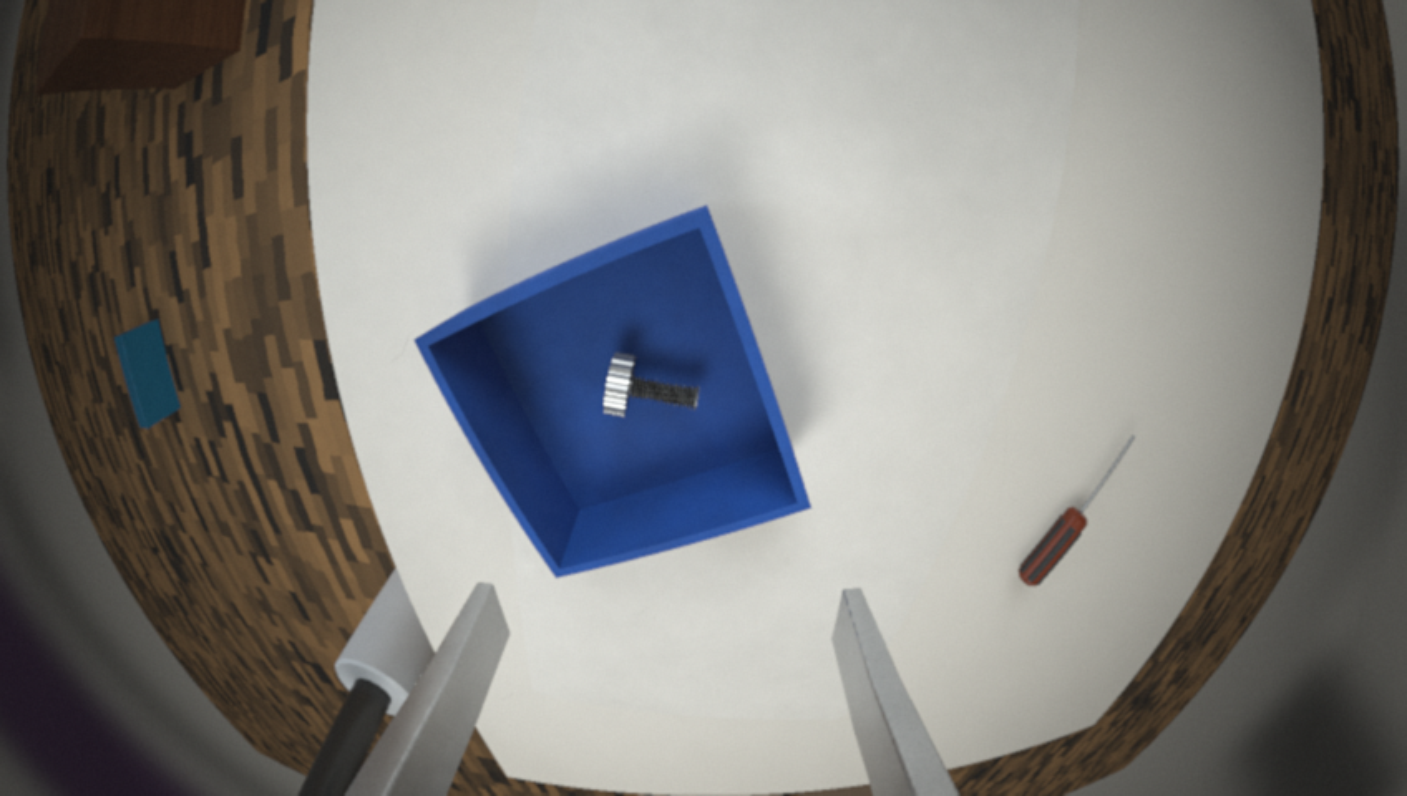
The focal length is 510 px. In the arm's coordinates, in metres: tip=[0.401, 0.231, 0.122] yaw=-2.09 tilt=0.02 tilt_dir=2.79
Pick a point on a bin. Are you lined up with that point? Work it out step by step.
Bin: pixel (641, 458)
Spot straight below the gripper: (683, 403)
Error right in the image ~ -0.023 m
Error up in the image ~ -0.040 m
Image right, in the arm's axes = (cos(yaw), sin(yaw)) = (cos(-2.09), sin(-2.09)) = (-0.496, -0.868)
Image up, in the arm's axes = (-sin(yaw), cos(yaw)) = (0.868, -0.496)
Move = error right * image right + error up * image up = -0.023 * (-0.496, -0.868) + (-0.040) * (0.868, -0.496) = (-0.023, 0.040) m
Goal = tip + move = (0.401, 0.231) + (-0.023, 0.040) = (0.378, 0.271) m
Length of the move = sqrt((-0.023)**2 + 0.040**2) = 0.046 m
Lined up (within 0.02 m)? 0.046 >= 0.02, so no
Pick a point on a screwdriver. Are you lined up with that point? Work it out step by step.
Screwdriver: pixel (1061, 536)
Spot straight below the gripper: (683, 403)
Error right in the image ~ 0.254 m
Error up in the image ~ -0.105 m
Image right, in the arm's axes = (cos(yaw), sin(yaw)) = (cos(-2.09), sin(-2.09)) = (-0.496, -0.868)
Image up, in the arm's axes = (-sin(yaw), cos(yaw)) = (0.868, -0.496)
Move = error right * image right + error up * image up = 0.254 * (-0.496, -0.868) + (-0.105) * (0.868, -0.496) = (-0.217, -0.168) m
Goal = tip + move = (0.401, 0.231) + (-0.217, -0.168) = (0.184, 0.063) m
Length of the move = sqrt((-0.217)**2 + (-0.168)**2) = 0.274 m
Lined up (within 0.02 m)? 0.274 >= 0.02, so no
